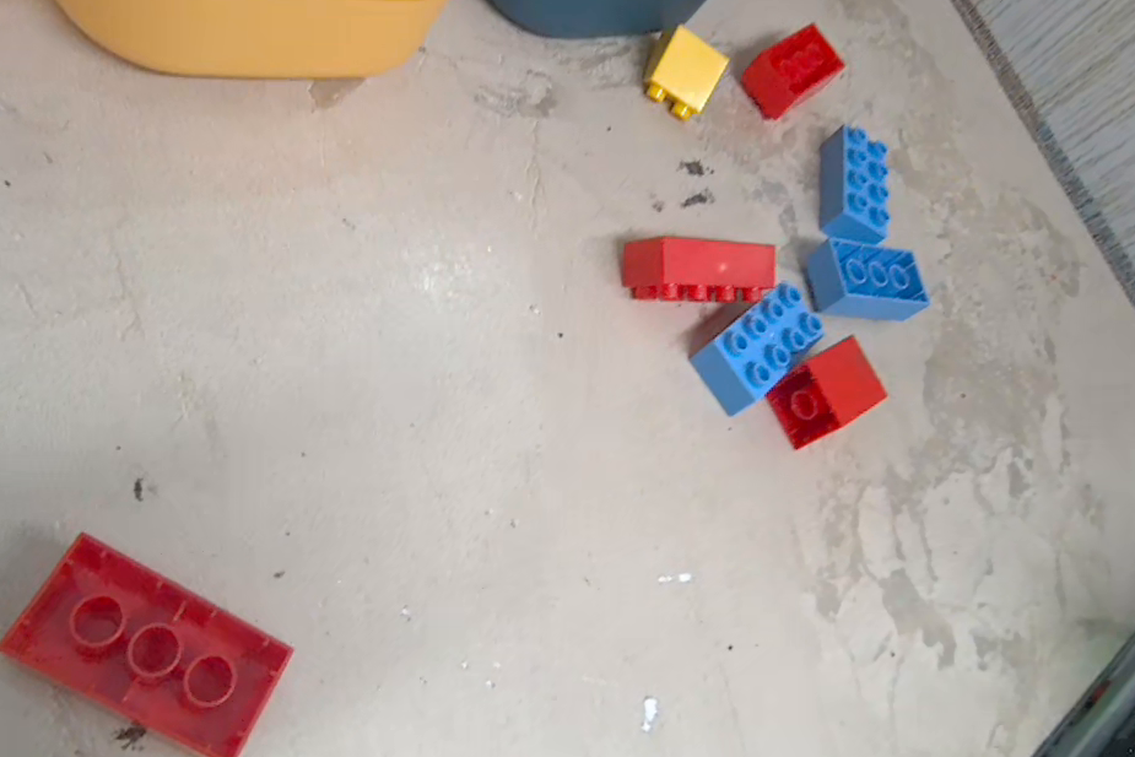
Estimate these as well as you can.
Query: From the camera's view, to catch the blue brick at [772, 331] before it topples sideways into the red lego at [118, 633], put the support on its right or left side?
1) left
2) right
Result: 1
Query: Pushed sideways the long way to the frame's border, which border does the blue brick at [772, 331] hit, left or right?
1) left
2) right
Result: 1
Query: Which edge of the image, right or left, should be trimmed inward to remove the red lego at [118, 633] while keeping the yellow brick at [690, 66]?
1) left
2) right
Result: 1
Query: Suppose the yellow brick at [690, 66] and the red lego at [118, 633] were aligned directly in front of the lens, one behind the other. Which would hide the other, the red lego at [118, 633] or the yellow brick at [690, 66]?
1) the red lego
2) the yellow brick
Result: 1
